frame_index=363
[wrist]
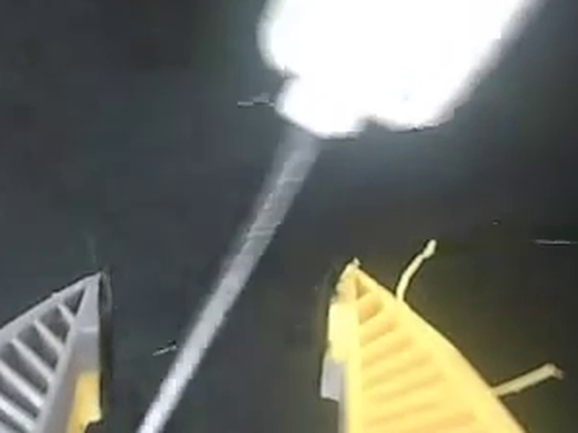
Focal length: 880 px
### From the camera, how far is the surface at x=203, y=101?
15.9cm

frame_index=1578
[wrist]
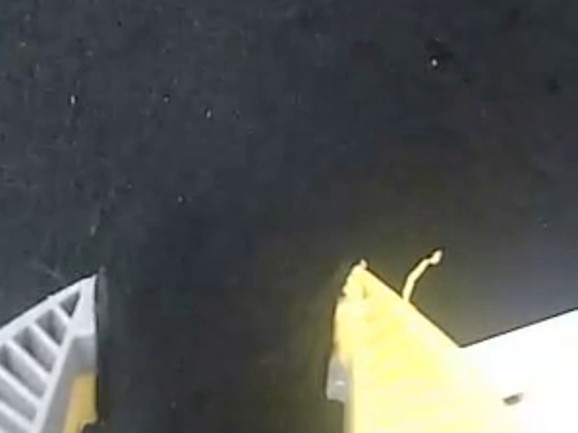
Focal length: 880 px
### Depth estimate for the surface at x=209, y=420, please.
16.4cm

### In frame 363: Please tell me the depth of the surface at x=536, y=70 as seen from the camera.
15.9cm

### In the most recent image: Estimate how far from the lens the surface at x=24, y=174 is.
16.5cm

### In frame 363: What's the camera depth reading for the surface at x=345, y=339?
12.0cm

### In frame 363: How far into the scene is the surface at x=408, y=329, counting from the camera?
11.9cm

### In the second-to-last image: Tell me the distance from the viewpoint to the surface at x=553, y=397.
17.8cm

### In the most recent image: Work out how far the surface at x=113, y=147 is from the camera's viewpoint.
16.9cm

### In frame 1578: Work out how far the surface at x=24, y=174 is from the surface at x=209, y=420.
5.8cm

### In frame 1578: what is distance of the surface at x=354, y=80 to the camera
18.4cm

